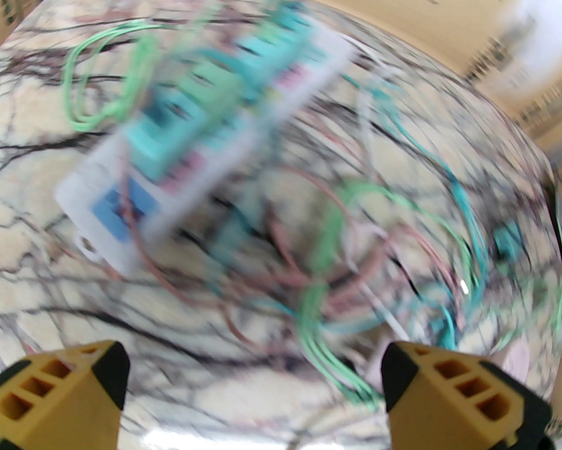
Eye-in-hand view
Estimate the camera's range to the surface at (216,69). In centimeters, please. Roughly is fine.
15 cm

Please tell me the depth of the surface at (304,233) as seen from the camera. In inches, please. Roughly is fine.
9 in

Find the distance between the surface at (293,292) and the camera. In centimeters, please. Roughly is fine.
21 cm

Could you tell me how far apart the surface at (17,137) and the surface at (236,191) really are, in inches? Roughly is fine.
8 in

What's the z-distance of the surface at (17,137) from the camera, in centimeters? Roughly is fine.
17 cm

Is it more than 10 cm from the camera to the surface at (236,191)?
yes

